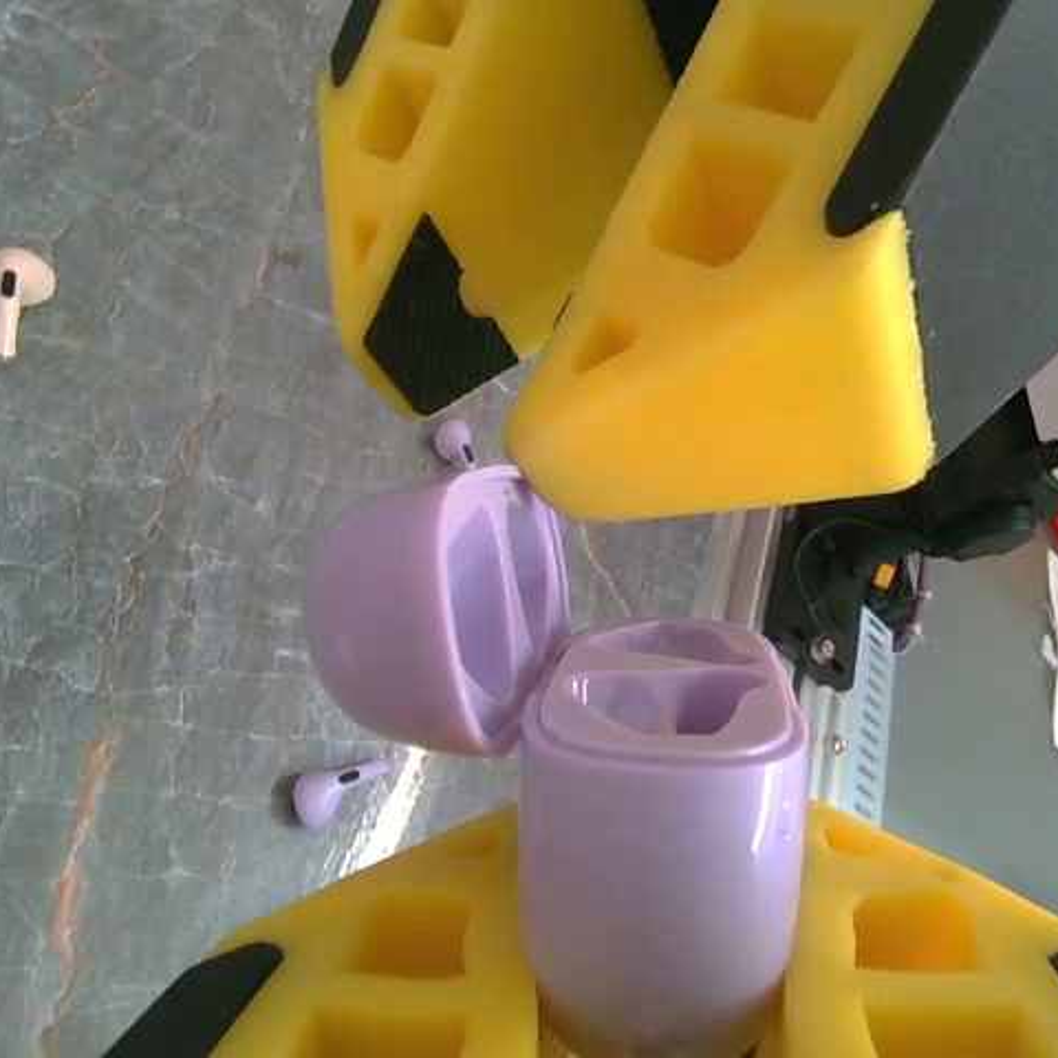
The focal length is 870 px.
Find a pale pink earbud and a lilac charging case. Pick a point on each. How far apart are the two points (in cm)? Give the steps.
Pale pink earbud: pixel (9, 289), depth ~ 23.3 cm
Lilac charging case: pixel (660, 818), depth ~ 5.2 cm
Difference across the image ~ 19.3 cm
Depth difference = 23.3 - 5.2 = 18.1 cm
Total distance = sqrt(difference across the image**2 + depth difference**2) = sqrt(19.3**2 + 18.1**2) = 26.5 cm
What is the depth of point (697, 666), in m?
0.075
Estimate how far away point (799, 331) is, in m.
0.067
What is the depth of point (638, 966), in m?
0.054
